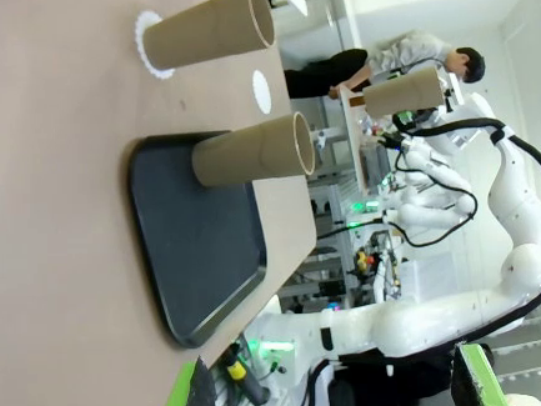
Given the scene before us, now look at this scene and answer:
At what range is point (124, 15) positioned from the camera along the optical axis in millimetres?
523

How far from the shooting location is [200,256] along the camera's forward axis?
24.27 inches

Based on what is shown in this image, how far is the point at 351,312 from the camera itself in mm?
1032

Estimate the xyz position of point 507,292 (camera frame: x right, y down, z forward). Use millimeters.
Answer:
(537, 207, 926)

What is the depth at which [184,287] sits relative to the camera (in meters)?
0.565

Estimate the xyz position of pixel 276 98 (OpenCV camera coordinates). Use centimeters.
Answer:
(1.3, -25.4, 108.4)

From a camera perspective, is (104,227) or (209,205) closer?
(104,227)

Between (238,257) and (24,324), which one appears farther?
(238,257)

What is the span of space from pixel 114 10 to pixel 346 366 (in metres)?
2.760

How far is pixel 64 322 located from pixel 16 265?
71mm

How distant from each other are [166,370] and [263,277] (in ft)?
0.991

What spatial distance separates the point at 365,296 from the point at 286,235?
1.796 metres

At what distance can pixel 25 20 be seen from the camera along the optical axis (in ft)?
1.197

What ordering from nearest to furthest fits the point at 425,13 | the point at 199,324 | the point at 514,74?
1. the point at 199,324
2. the point at 425,13
3. the point at 514,74

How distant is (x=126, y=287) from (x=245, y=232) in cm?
33.5

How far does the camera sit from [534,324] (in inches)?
178.32

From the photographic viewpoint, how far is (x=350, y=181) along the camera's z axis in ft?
9.282

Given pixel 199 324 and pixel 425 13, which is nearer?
pixel 199 324

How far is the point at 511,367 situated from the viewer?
12.910 ft

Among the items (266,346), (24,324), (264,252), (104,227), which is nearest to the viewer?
(24,324)

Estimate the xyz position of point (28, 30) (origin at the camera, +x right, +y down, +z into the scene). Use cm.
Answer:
(-23.3, -16.1, 36.9)

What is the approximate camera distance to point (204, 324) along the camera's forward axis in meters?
0.590

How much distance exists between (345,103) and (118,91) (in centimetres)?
194.0
